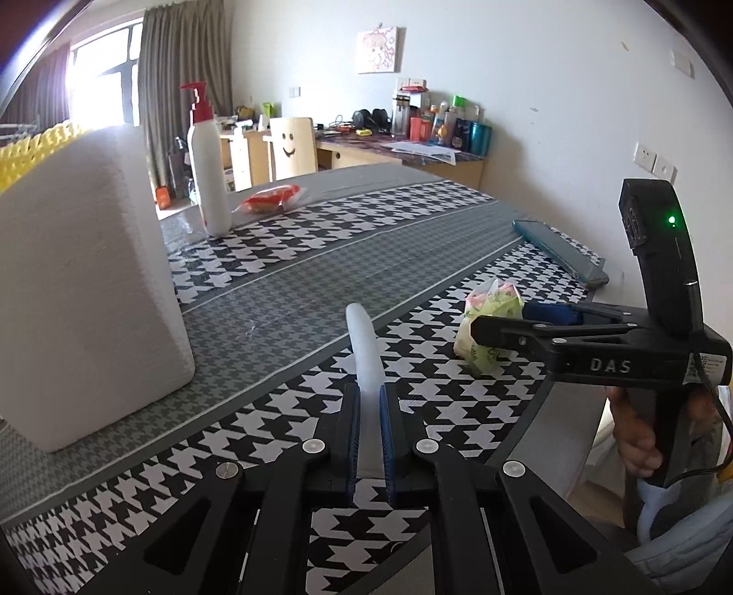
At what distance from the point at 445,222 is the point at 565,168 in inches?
34.73

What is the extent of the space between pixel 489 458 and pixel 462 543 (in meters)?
0.11

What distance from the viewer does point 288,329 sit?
0.20 metres

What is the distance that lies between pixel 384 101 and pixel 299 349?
1.55 m

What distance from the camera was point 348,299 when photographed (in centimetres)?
22.6

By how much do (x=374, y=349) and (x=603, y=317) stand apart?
0.16 metres

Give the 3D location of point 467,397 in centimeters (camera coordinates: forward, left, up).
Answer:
(16.4, -6.1, -4.9)

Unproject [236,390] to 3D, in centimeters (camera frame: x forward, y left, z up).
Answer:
(15.7, 8.2, -4.4)

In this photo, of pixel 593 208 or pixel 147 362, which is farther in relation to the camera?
pixel 593 208

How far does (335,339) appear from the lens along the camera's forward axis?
0.19 meters

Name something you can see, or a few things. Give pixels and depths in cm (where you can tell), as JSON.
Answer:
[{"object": "white foam roll", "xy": [364, 348], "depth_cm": 15.4}, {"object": "red packet", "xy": [270, 198], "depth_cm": 33.9}, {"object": "bag", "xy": [490, 303], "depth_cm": 18.4}, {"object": "white pump bottle", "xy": [208, 182], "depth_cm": 25.2}, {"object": "big white foam block", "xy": [87, 283]}]

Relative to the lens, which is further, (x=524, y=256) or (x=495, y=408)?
(x=524, y=256)

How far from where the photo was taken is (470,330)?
16.1cm

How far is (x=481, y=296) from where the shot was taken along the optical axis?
0.20 m

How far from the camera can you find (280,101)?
1.78 metres

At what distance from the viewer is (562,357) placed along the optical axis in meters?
0.10

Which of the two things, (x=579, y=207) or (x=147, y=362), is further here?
(x=579, y=207)

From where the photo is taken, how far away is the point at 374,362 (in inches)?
5.70
